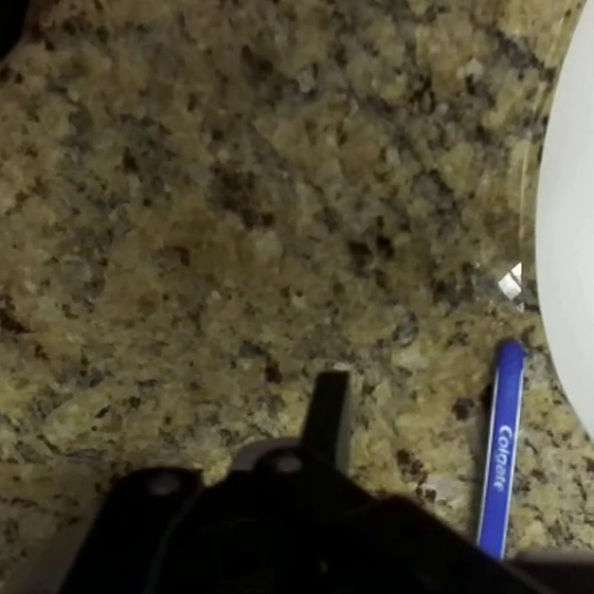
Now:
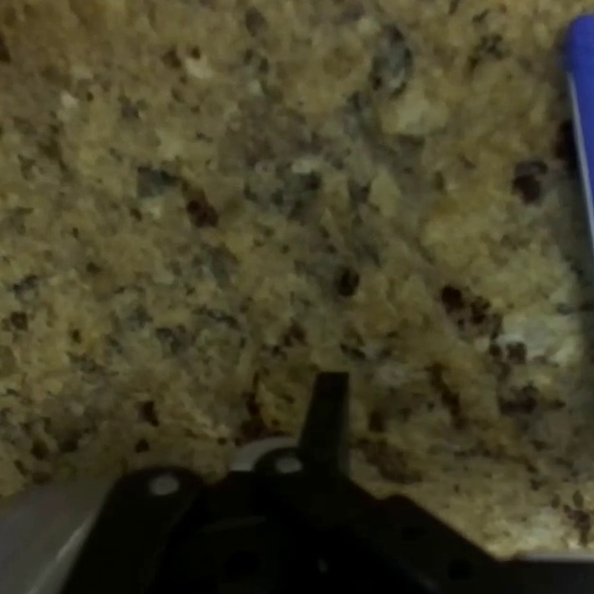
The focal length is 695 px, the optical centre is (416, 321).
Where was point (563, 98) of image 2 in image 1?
[491, 373]
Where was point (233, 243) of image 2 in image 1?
[286, 395]
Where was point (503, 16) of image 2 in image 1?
[471, 326]
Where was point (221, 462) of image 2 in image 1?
hidden
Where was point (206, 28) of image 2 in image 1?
[309, 284]
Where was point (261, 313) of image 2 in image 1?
hidden
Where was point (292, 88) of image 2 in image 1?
[348, 327]
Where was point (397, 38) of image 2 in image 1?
[413, 319]
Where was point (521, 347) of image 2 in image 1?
[433, 492]
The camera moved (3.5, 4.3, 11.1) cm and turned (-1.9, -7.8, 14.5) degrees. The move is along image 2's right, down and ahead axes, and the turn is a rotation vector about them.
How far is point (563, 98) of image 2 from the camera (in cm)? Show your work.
Match in image 1: (491, 373)
Lens distortion: small
With the camera's turn undone = (491, 373) rotated by (1.9, 7.8, -14.5) degrees = (596, 318)
Parallax in y = 318 - 98 = 220 px
Pixels from centre = 318 - 321 = -3 px
Depth = (focal length × move down - pixels from centre × move ahead) / parallax = (695 × 4.3 - (-3) × 11.1) / 220 = (2988.5 - (-33.3)) / 220 = 3021.8 / 220 = 13.7 cm
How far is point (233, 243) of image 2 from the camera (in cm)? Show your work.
Match in image 1: (286, 395)
Lens distortion: small
With the camera's turn undone = (286, 395) rotated by (1.9, 7.8, -14.5) degrees = (401, 389)
Parallax in x = 401 - 233 = 168 px
Pixels from centre = 401 - 416 = -15 px
Depth = (focal length × move right - pixels from centre × move ahead) / parallax = (695 × 3.5 - (-15) × 11.1) / 168 = (2432.5 - (-166.5)) / 168 = 2599 / 168 = 15.5 cm
